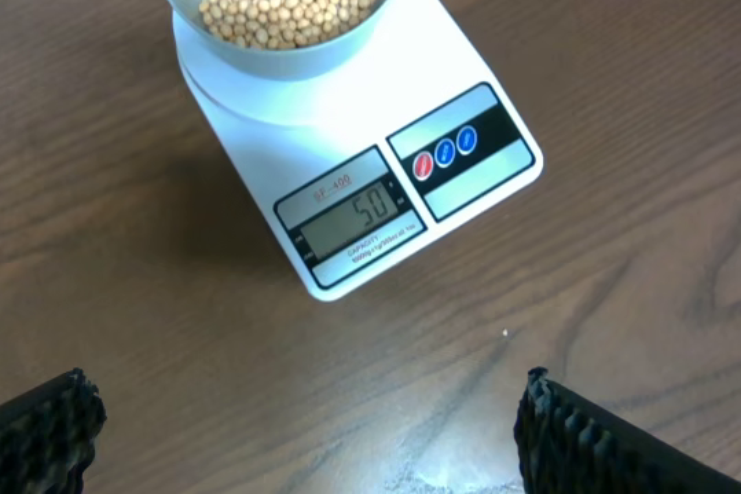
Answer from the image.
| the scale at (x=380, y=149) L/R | Right |
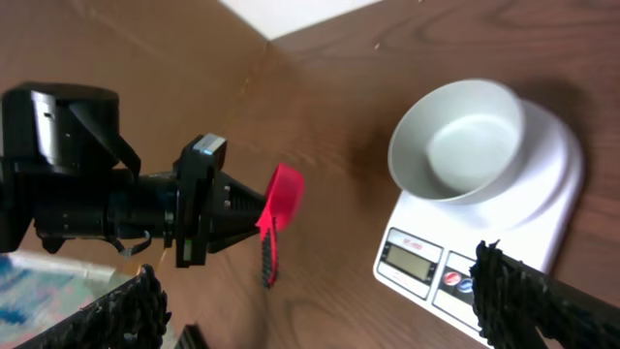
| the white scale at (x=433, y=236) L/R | Right |
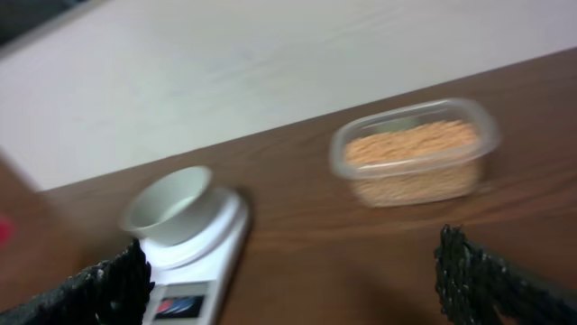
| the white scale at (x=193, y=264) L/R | Left |
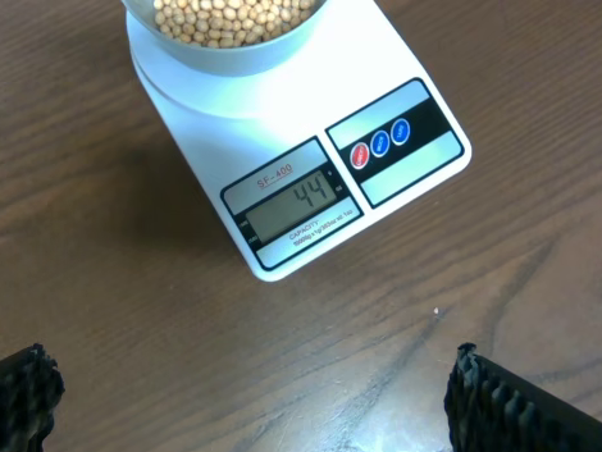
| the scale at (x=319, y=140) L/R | Right |
